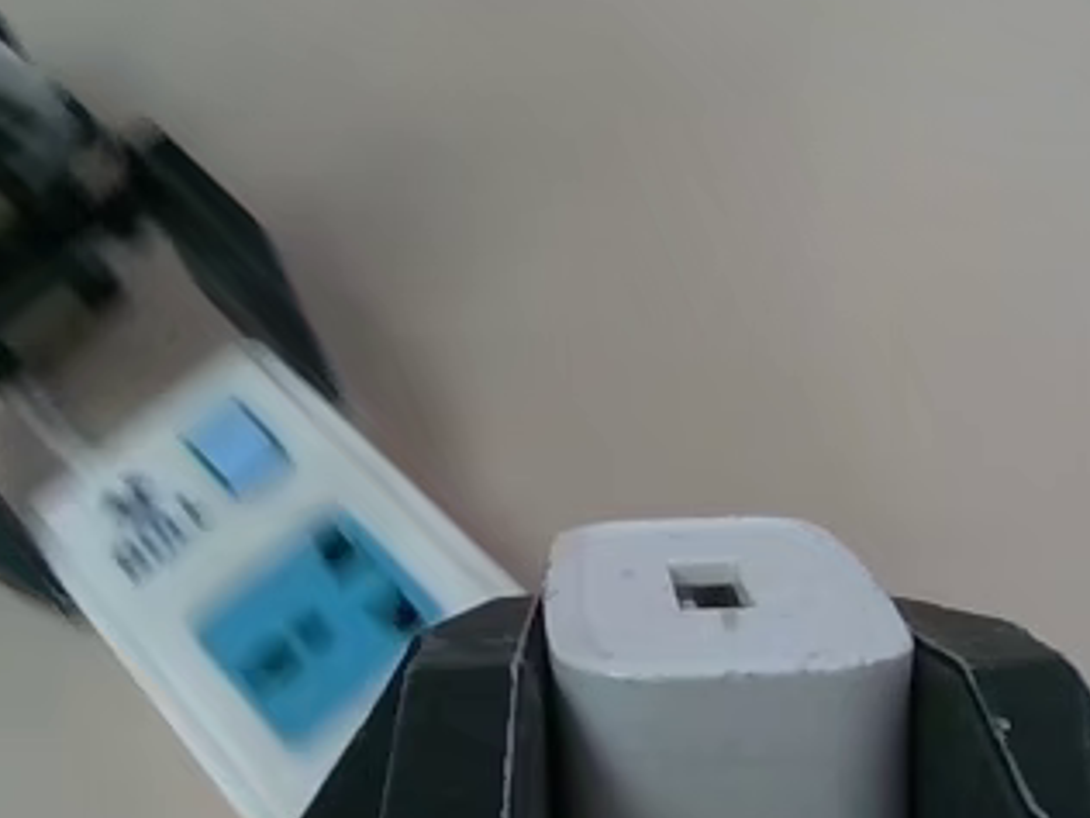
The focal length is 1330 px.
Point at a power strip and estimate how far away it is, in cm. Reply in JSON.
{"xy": [250, 553], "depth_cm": 22.7}
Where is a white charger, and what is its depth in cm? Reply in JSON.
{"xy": [732, 660], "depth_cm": 7.8}
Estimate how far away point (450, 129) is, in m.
0.322
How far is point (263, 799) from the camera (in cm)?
20.5
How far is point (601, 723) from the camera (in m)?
0.078
